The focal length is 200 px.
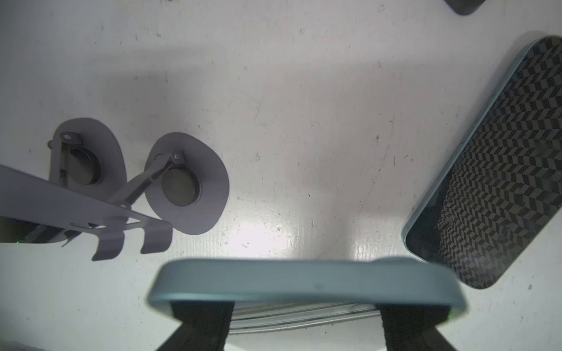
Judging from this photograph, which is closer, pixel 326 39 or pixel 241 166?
pixel 326 39

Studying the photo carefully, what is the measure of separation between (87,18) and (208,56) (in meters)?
0.114

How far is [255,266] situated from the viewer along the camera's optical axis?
0.175 feet

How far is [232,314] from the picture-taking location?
0.076 meters

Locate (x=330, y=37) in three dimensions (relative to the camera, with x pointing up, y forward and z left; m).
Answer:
(0.091, 0.140, -0.036)

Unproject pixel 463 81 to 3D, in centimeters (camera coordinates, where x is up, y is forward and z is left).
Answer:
(5.9, 12.1, -12.1)

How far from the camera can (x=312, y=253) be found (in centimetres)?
16.5

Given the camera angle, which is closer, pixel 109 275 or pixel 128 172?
pixel 128 172

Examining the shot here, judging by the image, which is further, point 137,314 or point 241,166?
point 137,314

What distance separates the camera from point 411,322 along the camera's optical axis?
0.197 feet

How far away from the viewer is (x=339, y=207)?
0.502 feet

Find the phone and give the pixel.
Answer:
(305, 281)

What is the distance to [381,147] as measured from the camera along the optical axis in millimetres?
140

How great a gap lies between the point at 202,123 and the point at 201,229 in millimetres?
90

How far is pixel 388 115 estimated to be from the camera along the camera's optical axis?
0.136 metres

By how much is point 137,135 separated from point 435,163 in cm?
25.0

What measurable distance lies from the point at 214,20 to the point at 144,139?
0.114 meters

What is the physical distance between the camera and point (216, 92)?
0.169m
